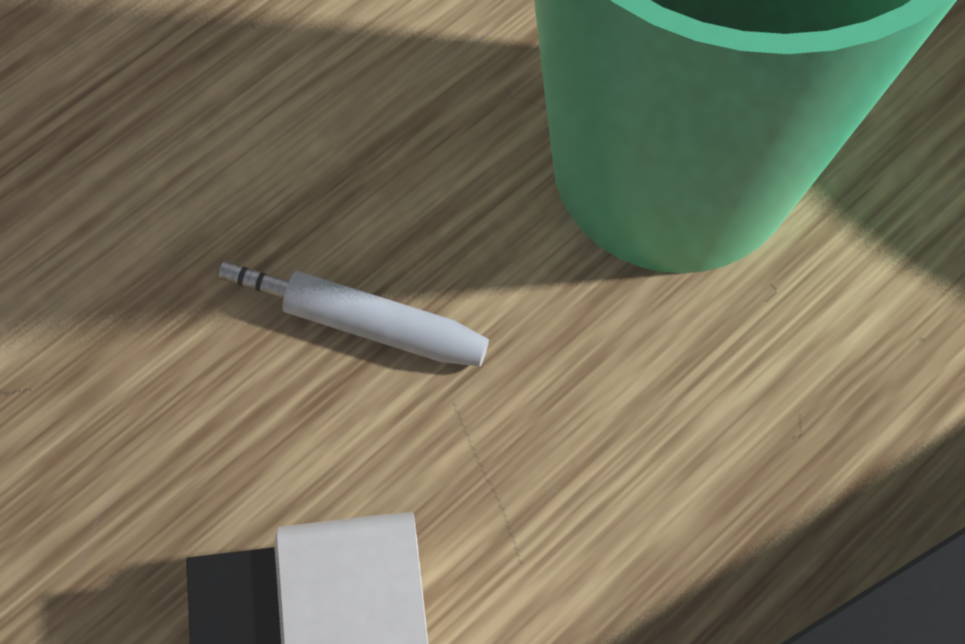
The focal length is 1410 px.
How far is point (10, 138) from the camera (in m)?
0.28
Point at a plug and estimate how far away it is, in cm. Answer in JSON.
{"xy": [366, 315], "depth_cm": 25.3}
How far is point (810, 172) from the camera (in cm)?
23.0
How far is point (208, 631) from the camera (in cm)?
22.3
